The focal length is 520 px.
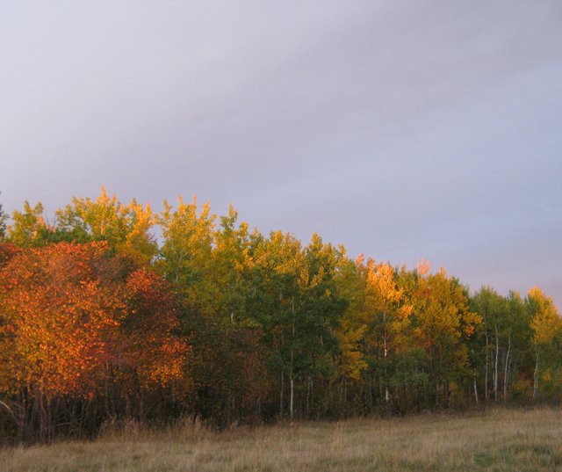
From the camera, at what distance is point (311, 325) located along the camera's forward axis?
3575 cm

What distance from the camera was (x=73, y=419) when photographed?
23.1 meters

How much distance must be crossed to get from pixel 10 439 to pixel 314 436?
12609 mm

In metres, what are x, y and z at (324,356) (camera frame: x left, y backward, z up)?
(-3.04, -36.34, -8.43)

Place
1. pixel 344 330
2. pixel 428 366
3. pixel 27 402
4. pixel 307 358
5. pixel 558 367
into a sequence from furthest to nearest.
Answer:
pixel 558 367 → pixel 428 366 → pixel 344 330 → pixel 307 358 → pixel 27 402

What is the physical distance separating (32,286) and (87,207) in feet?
79.0

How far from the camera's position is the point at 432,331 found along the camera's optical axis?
163 feet

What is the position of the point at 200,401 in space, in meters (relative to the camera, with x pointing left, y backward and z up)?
(4.45, -28.77, -9.15)

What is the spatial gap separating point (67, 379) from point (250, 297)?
16257 mm

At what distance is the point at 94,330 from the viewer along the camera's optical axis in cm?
1919

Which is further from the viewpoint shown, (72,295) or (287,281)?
(287,281)

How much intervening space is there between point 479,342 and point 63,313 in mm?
54887

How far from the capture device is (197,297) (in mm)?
33625

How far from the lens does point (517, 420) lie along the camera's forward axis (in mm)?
27469

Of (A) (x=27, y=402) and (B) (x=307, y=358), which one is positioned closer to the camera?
(A) (x=27, y=402)

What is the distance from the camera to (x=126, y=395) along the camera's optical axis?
968 inches

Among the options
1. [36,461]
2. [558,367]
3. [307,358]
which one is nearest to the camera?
[36,461]

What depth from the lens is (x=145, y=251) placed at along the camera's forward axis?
1463 inches

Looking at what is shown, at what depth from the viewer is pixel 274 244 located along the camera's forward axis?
4081 centimetres

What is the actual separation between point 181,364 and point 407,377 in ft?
77.5

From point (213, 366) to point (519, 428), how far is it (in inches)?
572

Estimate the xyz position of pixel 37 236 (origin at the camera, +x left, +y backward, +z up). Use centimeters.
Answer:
(1537, -3272, 0)

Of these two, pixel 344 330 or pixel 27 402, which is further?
pixel 344 330
